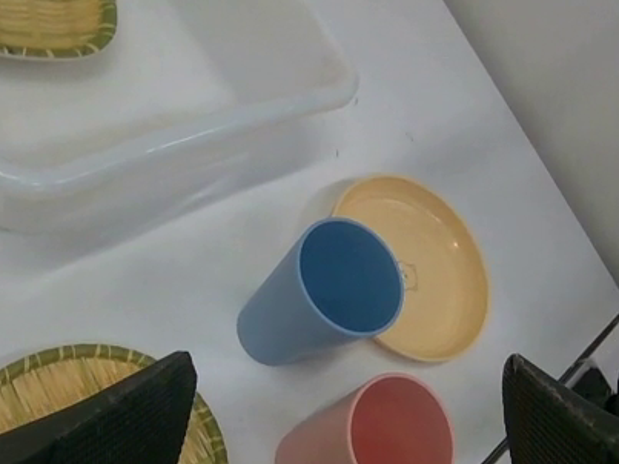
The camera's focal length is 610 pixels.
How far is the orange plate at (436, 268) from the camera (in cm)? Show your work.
Real size ~ 20.0 cm
Edges: (389, 176), (449, 360)
Apparent size = sqrt((449 - 389)**2 + (360 - 176)**2) = 194 px
Distance = focal length * real size / apparent size = 610 * 20.0 / 194 = 62.9 cm
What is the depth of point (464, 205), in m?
0.723
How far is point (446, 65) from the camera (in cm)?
80.8
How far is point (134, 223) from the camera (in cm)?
47.1
